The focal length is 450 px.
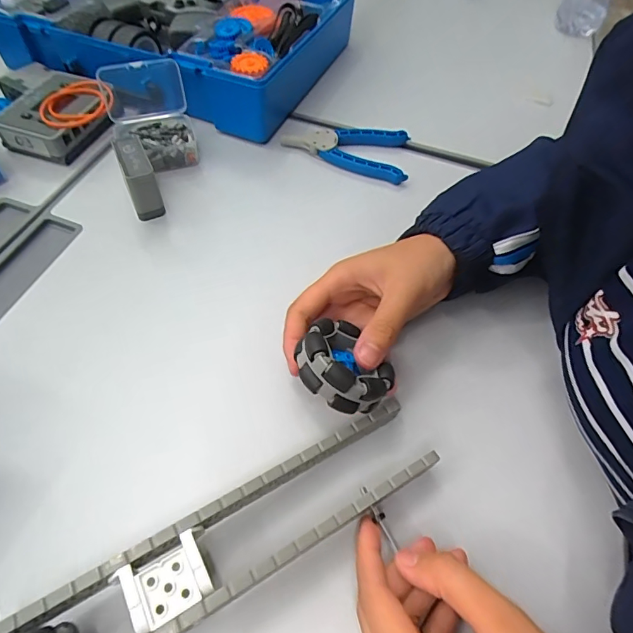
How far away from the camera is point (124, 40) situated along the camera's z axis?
1.540 ft

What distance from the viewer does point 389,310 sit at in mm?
287

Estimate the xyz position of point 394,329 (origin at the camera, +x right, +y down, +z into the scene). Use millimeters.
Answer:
(48, 7, 284)

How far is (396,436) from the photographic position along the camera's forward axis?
309 millimetres

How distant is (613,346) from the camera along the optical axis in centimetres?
22.9

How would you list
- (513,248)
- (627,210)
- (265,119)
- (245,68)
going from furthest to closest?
(265,119)
(245,68)
(513,248)
(627,210)

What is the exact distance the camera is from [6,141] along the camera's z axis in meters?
0.421

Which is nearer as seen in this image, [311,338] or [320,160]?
[311,338]

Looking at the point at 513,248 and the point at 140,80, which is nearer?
the point at 513,248

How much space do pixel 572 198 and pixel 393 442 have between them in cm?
18.2

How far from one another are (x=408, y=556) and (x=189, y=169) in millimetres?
371

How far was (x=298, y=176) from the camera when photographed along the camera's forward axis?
0.439m

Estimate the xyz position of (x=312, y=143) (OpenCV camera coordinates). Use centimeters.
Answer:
(-0.5, -17.5, 44.1)

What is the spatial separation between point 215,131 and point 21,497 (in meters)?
0.366

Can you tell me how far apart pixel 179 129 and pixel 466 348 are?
0.338 metres

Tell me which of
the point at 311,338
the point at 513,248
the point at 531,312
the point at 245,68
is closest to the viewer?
the point at 311,338

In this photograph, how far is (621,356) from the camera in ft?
0.739

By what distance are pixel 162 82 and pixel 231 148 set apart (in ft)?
0.310

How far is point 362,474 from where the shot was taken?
0.298 metres

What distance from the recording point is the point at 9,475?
28.7cm

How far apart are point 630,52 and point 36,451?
41.0 centimetres

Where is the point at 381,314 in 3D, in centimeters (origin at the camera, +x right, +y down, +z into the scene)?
(4.1, -0.2, 28.7)

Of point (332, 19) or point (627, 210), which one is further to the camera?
point (332, 19)
